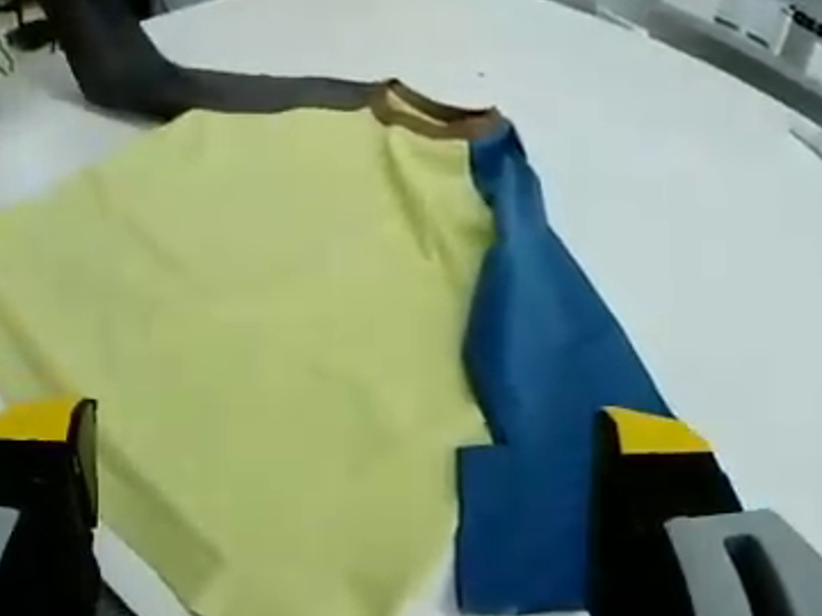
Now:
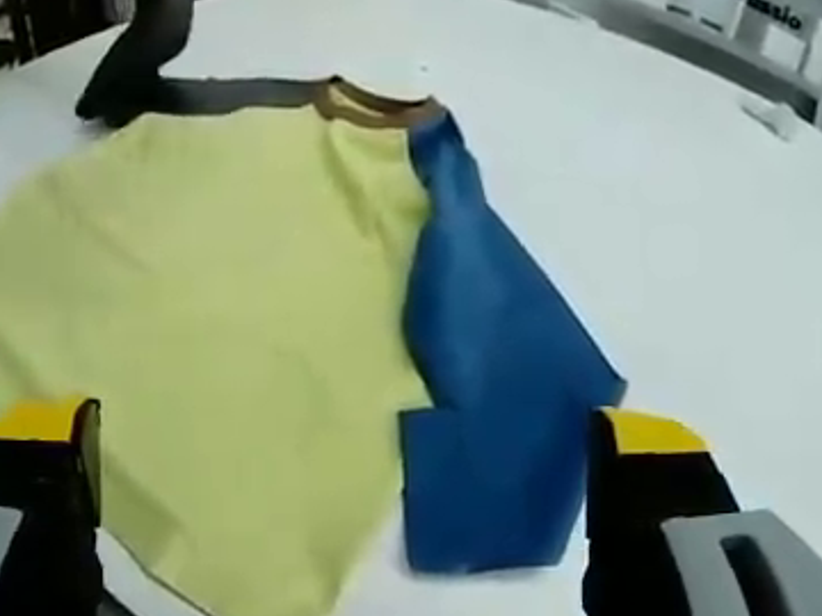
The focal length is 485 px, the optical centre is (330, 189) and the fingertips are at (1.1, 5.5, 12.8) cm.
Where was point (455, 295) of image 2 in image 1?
[518, 326]
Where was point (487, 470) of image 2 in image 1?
[543, 513]
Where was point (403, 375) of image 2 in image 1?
[461, 408]
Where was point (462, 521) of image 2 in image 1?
[514, 564]
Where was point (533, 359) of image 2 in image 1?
[591, 395]
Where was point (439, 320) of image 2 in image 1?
[502, 352]
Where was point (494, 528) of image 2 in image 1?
[545, 572]
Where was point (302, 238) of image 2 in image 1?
[359, 254]
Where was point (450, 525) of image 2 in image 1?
[502, 568]
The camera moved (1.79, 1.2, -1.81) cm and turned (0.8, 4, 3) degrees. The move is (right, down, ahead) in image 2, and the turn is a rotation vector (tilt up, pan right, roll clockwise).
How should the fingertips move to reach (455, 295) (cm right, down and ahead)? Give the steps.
In image 1: (518, 326)
Lens distortion: too large to triangulate
Depth by eye ~ 27.0 cm
Right of the camera ~ 7.3 cm
Down from the camera ~ 6.2 cm
From the fingertips = (right, down, depth) - fingertips = (7.3, 6.2, 27.0) - (1.1, 5.5, 12.8) = (6.2, 0.7, 14.2) cm
Between the fingers? no
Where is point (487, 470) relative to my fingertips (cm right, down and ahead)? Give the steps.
In image 1: (543, 513)
Lens distortion: too large to triangulate
Depth by eye ~ 19.4 cm
Right of the camera ~ 7.5 cm
Down from the camera ~ 13.4 cm
From the fingertips = (right, down, depth) - fingertips = (7.5, 13.4, 19.4) - (1.1, 5.5, 12.8) = (6.4, 7.9, 6.6) cm
Between the fingers? no
